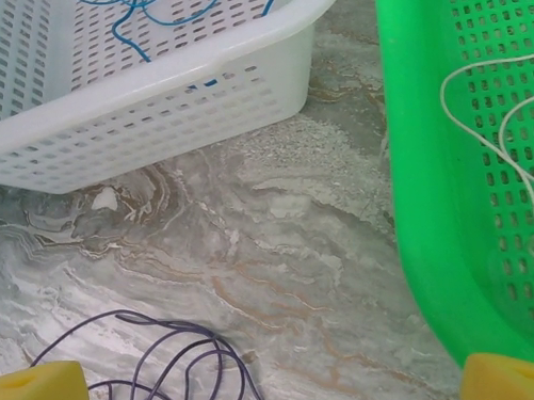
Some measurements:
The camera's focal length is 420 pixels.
Q1. Work out how much the end effector should move sideways and vertically to point at the green basket at (x=449, y=16).
A1. 11.1 cm to the right, then 7.7 cm up

Q2. If the hand keeps moving straight where it points, how far until the fingertips are level with the white basket at (x=65, y=110)?
A2. 10.8 cm

Q3. Tell me which way, left or right, the TCP should go for the white basket at (x=65, y=110).
A3. Left

Q4. Which vertical adjustment, up or down in the camera picture, aims the jaws straight at the white basket at (x=65, y=110)?
A4. Up

